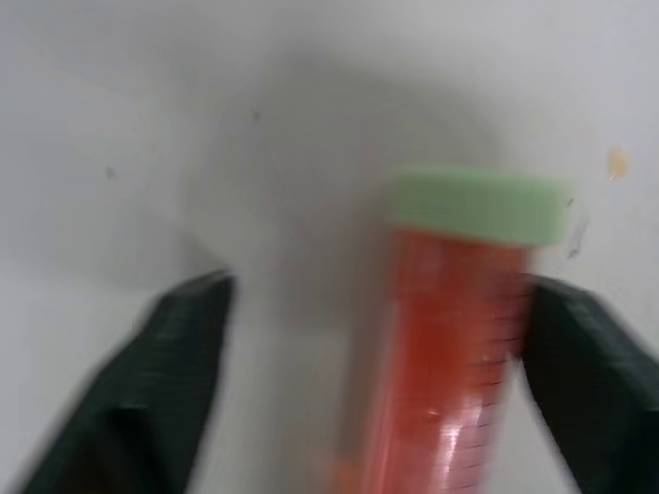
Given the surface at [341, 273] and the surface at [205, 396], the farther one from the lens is the surface at [341, 273].
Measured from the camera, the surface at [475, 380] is eighty-three millimetres away.
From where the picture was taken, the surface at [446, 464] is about eighty-seven millimetres away.
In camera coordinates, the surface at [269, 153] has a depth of ninety-seven millimetres.
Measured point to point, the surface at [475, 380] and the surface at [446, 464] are twenty-one millimetres apart.
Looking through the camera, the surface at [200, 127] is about ninety-five millimetres away.
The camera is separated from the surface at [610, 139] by one hundred millimetres.
